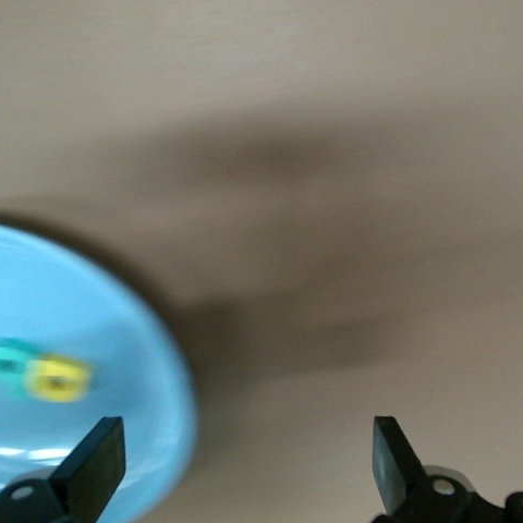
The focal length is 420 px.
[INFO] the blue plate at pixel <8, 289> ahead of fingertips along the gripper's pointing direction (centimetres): 4.2
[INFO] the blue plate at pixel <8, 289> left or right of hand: left
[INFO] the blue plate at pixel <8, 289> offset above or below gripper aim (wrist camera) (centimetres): up 4.8
